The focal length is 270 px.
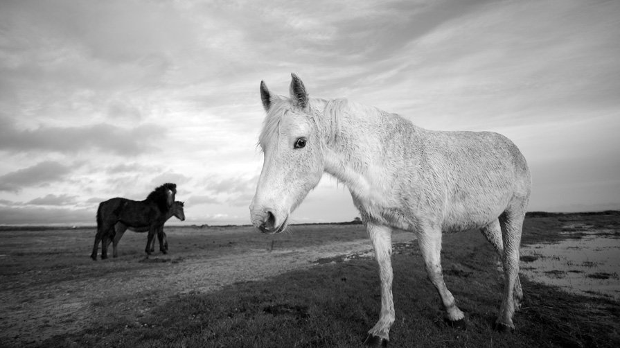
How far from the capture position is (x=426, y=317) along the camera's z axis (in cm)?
509

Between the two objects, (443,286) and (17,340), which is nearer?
(443,286)

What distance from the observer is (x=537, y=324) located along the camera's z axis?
206 inches

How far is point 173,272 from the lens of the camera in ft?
35.0

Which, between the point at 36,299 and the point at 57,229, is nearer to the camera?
the point at 36,299

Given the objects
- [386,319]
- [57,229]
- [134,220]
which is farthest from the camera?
[57,229]

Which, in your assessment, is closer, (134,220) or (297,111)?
(297,111)

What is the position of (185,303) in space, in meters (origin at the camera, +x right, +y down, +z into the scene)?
(-2.90, 2.99, 6.30)

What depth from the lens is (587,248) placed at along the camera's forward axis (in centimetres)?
1768

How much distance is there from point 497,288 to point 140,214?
697 inches

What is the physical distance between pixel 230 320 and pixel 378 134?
4.22 meters

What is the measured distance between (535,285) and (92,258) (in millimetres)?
19544

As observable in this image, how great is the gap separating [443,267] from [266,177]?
32.9 ft

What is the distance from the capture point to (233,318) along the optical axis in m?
5.15

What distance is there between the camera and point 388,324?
404 centimetres

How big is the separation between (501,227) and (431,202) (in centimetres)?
320

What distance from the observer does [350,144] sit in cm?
385

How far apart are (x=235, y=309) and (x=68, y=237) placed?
39119 millimetres

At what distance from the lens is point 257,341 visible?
13.4ft

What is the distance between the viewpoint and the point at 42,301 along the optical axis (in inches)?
286

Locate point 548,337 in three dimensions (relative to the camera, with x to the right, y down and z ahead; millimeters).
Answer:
(4079, 2781, 4719)

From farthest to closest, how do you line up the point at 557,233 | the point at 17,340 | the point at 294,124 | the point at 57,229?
1. the point at 57,229
2. the point at 557,233
3. the point at 17,340
4. the point at 294,124

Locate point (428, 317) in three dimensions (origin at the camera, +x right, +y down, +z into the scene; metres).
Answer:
(2.21, 2.68, 5.12)
